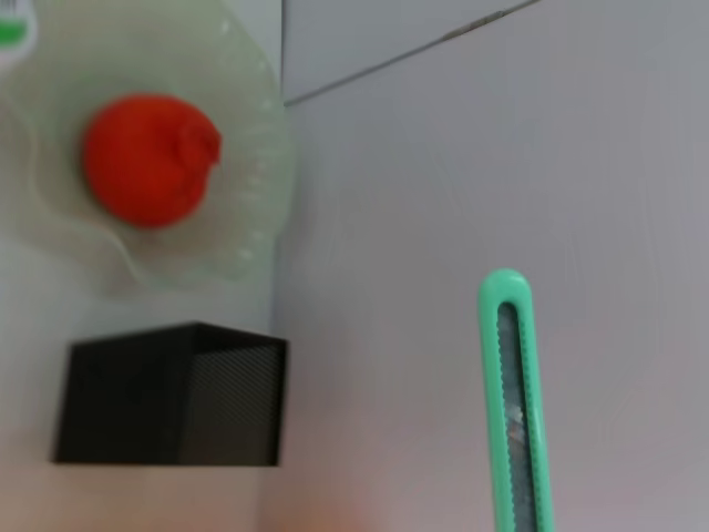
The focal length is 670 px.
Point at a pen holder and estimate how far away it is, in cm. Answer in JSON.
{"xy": [172, 395], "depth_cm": 32.9}
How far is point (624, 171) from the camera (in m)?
0.392
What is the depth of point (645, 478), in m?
0.350
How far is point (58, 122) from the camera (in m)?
0.409
